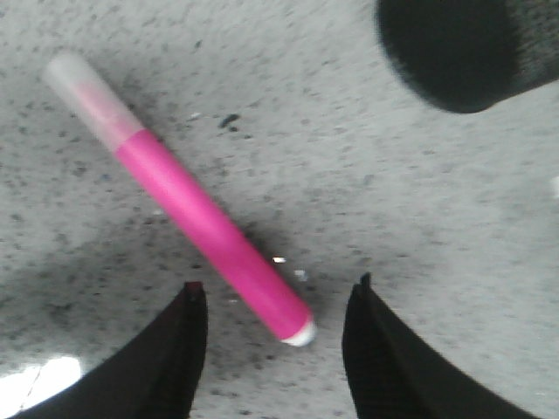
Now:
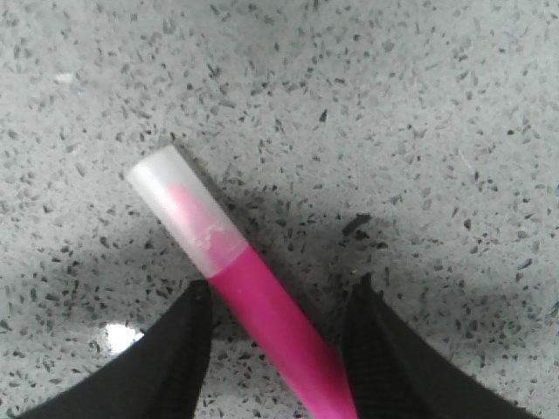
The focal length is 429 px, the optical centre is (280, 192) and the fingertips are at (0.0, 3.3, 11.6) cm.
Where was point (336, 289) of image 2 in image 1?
[217, 169]
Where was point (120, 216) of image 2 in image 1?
[37, 110]
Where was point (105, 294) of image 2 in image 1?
[25, 173]
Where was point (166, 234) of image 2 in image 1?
[77, 124]
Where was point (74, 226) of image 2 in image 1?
out of view
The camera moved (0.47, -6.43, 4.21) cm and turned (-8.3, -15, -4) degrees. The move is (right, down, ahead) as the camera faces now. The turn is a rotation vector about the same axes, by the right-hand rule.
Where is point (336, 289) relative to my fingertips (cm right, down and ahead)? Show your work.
In image 1: (217, 169)
Lens distortion: small
Without the rotation = (217, 169) rotated by (8.3, 15, 4) degrees = (334, 105)
Disparity in y = 105 − 289 = -184 px
Pixels from centre = 105 − 192 = -87 px
Depth = (focal length × move down − pixels from centre × move ahead) ÷ disparity = (429 × (-6.43) − (-87) × 4.21) ÷ (-184) = (-2758.47 − (-366.27)) ÷ (-184) = -2392.2 ÷ (-184) = 13.0 cm
Right of the camera = (x − centre x) × depth ÷ focal length = (336 − 280) × 13.0 ÷ 429 = 1.7 cm
Down from the camera = (y − centre y) × depth ÷ focal length = (289 − 192) × 13.0 ÷ 429 = 2.9 cm
Offset = (right, down, depth) − fingertips = (1.7, 2.9, 13.0) − (0.0, 3.3, 11.6) = (1.7, -0.4, 1.4) cm
Between the fingers? maybe
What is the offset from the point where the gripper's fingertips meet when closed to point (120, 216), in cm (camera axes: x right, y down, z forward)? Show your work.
In image 1: (37, 110)
Lens distortion: small
Without the rotation = (37, 110) rotated by (8.3, 15, 4) degrees = (170, 43)
Disparity in y = 43 − 216 = -173 px
Pixels from centre = 43 − 192 = -149 px
Depth = (focal length × move down − pixels from centre × move ahead) ÷ disparity = (429 × (-6.43) − (-149) × 4.21) ÷ (-173) = (-2758.47 − (-627.29)) ÷ (-173) = -2131.18 ÷ (-173) = 12.3 cm
Right of the camera = (x − centre x) × depth ÷ focal length = (120 − 280) × 12.3 ÷ 429 = -4.6 cm
Down from the camera = (y − centre y) × depth ÷ focal length = (216 − 192) × 12.3 ÷ 429 = 0.7 cm
Offset = (right, down, depth) − fingertips = (-4.6, 0.7, 12.3) − (0.0, 3.3, 11.6) = (-4.6, -2.6, 0.7) cm
Between the fingers? no
